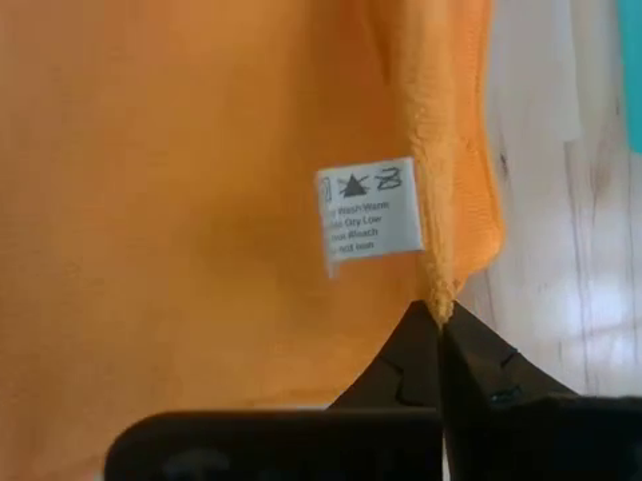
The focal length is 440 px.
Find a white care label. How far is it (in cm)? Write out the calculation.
Location: (371, 213)
Opposite edges: (363, 164), (376, 255)
Apparent span = sqrt((376 - 363)**2 + (255 - 164)**2) = 92 px
True span ~ 2.2 cm
Depth = focal length * true span / apparent span = 440 * 2.2 / 92 = 10.5 cm
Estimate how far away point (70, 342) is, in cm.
10.6
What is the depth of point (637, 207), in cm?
29.8
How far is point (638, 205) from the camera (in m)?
0.299
